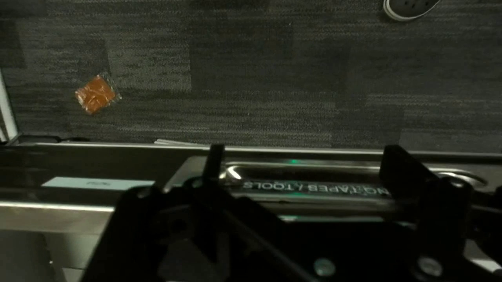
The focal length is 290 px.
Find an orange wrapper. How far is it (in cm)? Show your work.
Position in the image: (96, 94)
Opposite edges: (87, 83), (104, 107)
Size in pixels = √((104 - 87)² + (107 - 83)²) = 29 px
Physical size ≈ 11.9 cm
Depth = focal length · physical size / size in pixels = 290 · 11.9 / 29 = 119.0 cm
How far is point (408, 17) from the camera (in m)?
0.994
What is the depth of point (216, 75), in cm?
112.6
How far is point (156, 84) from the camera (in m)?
1.164
